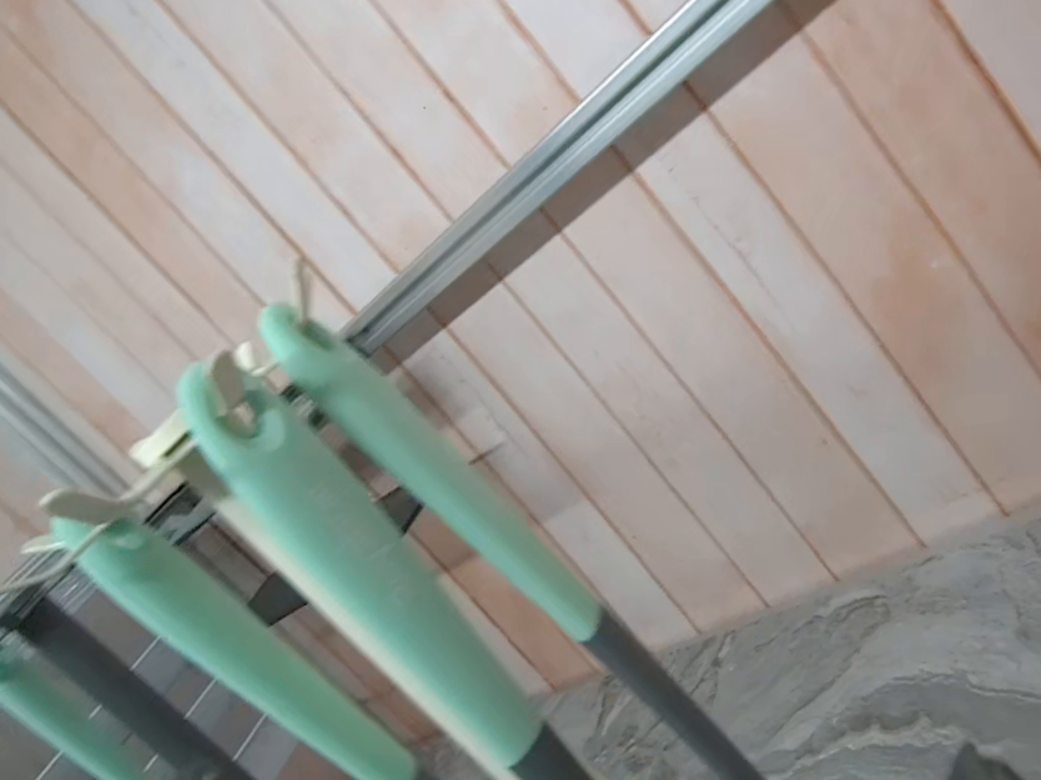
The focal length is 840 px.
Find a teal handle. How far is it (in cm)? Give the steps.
Position in the image: (327, 368)
Edges: (265, 310), (598, 626)
Apparent size = √((598 - 265)² + (626 - 310)²) = 459 px
Actual size ≈ 10.7 cm
Distance from the camera = focal length · actual size / apparent size = 840 · 10.7 / 459 = 19.6 cm
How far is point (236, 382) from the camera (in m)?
0.177
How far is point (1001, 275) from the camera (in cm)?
52.6
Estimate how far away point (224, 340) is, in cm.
79.8
